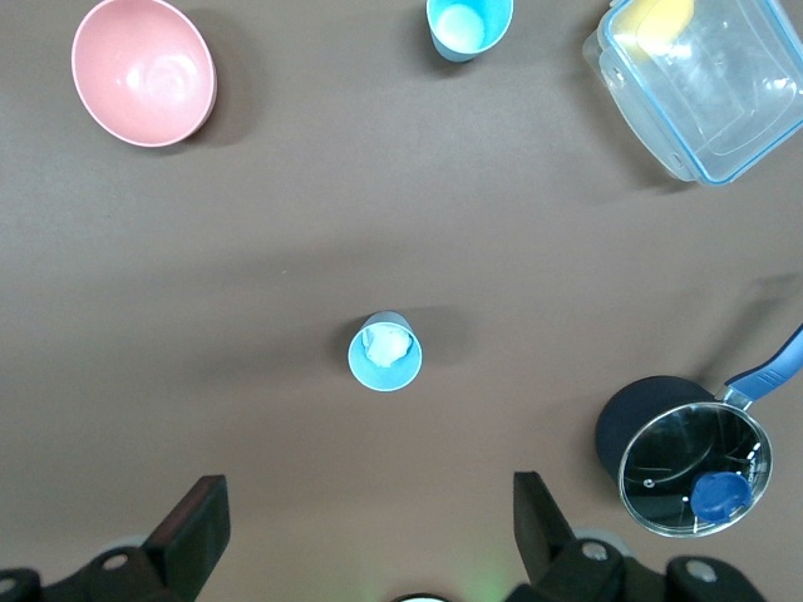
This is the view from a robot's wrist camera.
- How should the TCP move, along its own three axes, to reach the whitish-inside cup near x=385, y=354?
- left by 0.3 inches, down by 1.8 inches, forward by 15.8 inches
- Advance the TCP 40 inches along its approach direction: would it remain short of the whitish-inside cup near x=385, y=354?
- nope
